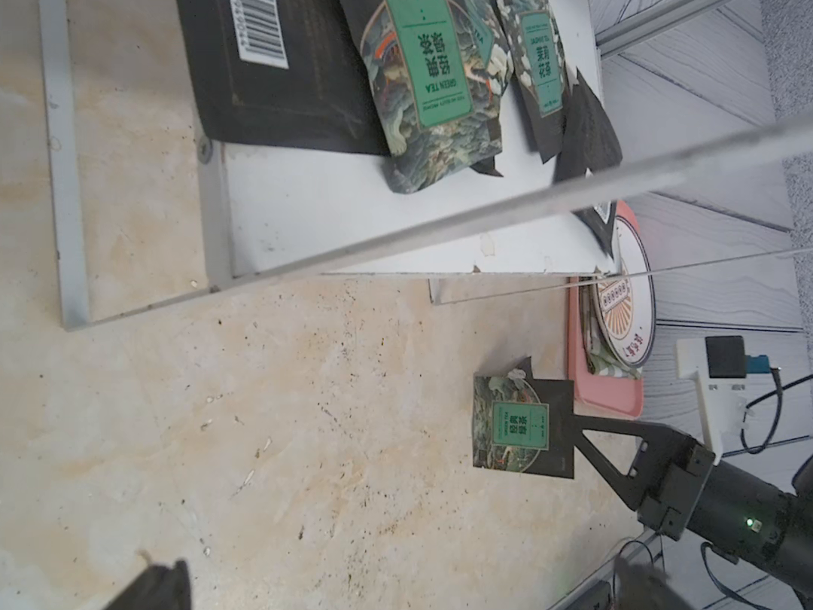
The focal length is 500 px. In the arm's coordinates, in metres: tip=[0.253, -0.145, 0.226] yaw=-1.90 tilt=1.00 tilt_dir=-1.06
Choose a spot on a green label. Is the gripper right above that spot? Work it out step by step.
Green label: at (417, 0)
Going straight down, the gripper lands at: (62, 475)
Error right in the picture ≈ 0.053 m
Error up in the picture ≈ 0.169 m
Picture right, in the arm's axes = (cos(yaw), sin(yaw)) = (cos(-1.90), sin(-1.90)) = (-0.323, -0.946)
Picture up, in the arm's axes = (-sin(yaw), cos(yaw)) = (0.946, -0.323)
Move = error right * picture right + error up * picture up = 0.053 * (-0.323, -0.946) + 0.169 * (0.946, -0.323) = (0.143, -0.105) m
Goal = tip + move = (0.253, -0.145) + (0.143, -0.105) = (0.396, -0.250) m
Distance to move = sqrt(0.143^2 + (-0.105)^2) = 0.177 m
Lined up (within 0.02 m)? 0.177 >= 0.02, so no
